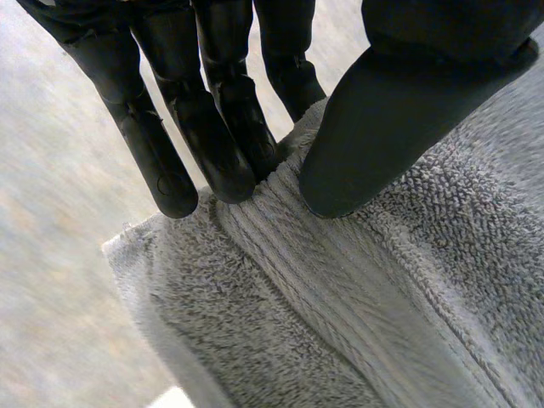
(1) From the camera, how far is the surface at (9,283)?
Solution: Approximately 0.568 m
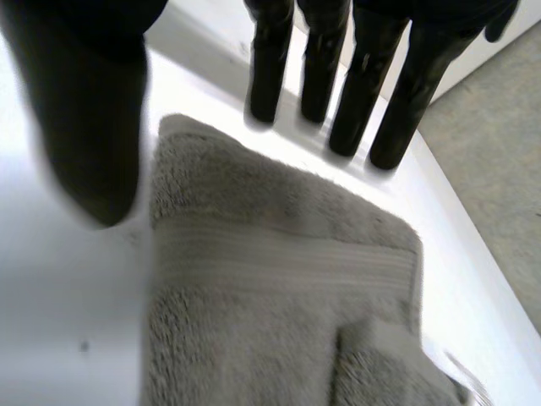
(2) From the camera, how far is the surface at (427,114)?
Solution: Approximately 0.830 m
